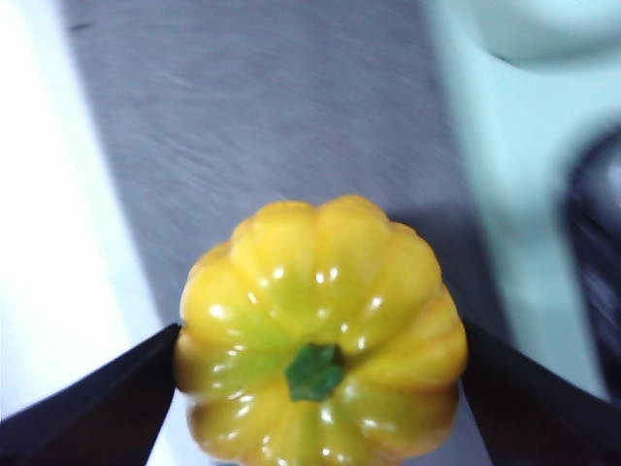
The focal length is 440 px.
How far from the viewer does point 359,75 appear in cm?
19.8

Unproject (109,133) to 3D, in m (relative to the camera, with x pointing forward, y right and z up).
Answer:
(0.199, -0.095, 0.044)

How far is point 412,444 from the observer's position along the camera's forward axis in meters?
0.09

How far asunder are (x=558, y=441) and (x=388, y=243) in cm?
4.9

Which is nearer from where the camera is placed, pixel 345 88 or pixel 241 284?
pixel 241 284

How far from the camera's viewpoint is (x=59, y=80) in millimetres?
198

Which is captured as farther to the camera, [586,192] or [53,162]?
[53,162]

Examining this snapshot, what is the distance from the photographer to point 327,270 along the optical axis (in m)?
0.09

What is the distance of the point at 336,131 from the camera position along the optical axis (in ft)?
0.66

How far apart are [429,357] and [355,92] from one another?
0.14 m

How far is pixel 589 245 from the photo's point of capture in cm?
14.7

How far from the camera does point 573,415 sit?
75 millimetres

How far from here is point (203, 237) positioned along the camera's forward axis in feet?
0.66

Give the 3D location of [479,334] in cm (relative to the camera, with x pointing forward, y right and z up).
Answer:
(11.0, 4.1, -2.6)

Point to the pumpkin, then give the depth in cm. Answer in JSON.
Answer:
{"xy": [321, 331], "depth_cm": 9.2}

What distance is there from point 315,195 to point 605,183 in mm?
112

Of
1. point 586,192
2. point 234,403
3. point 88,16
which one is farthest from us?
point 88,16

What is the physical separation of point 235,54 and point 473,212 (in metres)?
0.13
